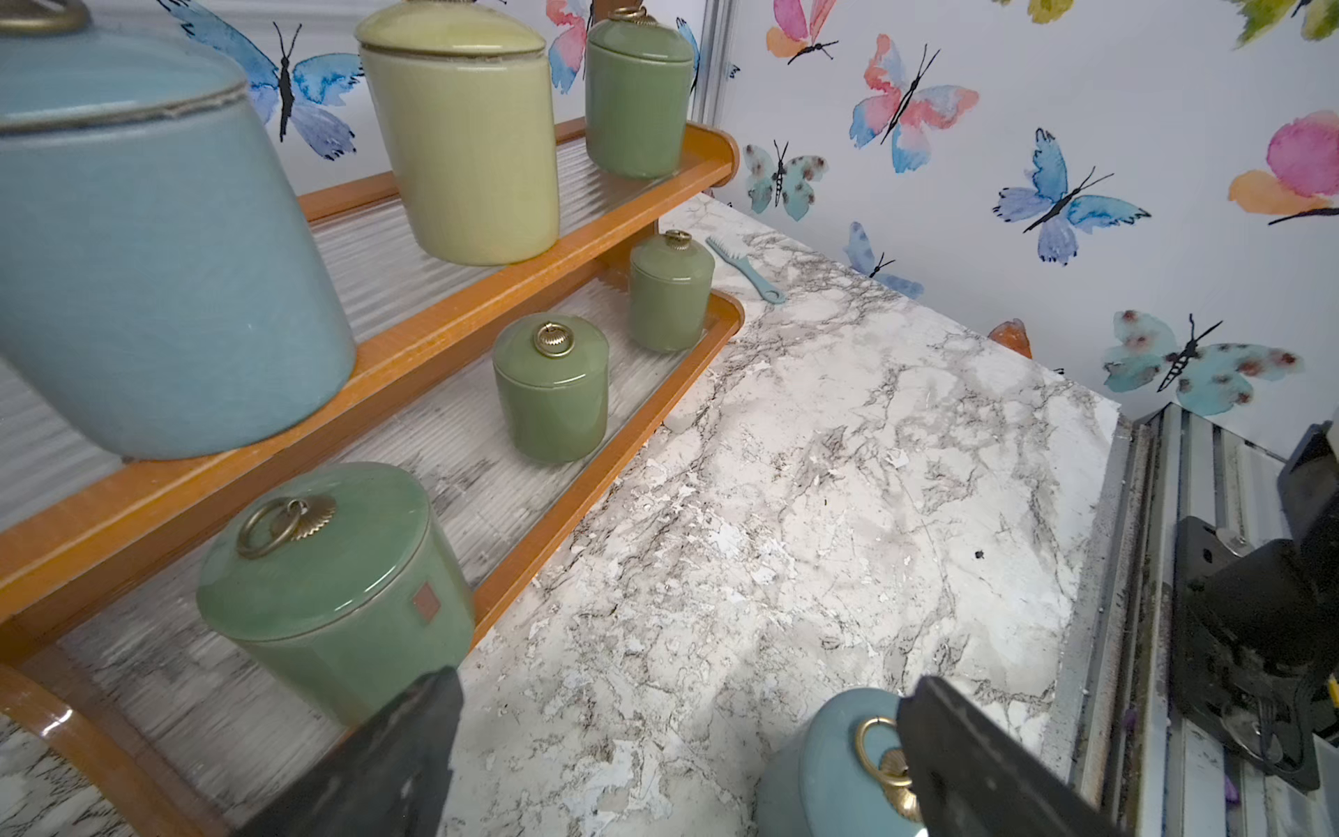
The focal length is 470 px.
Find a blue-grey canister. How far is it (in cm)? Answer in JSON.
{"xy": [174, 326], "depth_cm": 11.9}
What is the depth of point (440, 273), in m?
0.23
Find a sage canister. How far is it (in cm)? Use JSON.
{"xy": [453, 62], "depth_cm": 18.6}
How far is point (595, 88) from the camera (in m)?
0.32
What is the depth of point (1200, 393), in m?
0.53
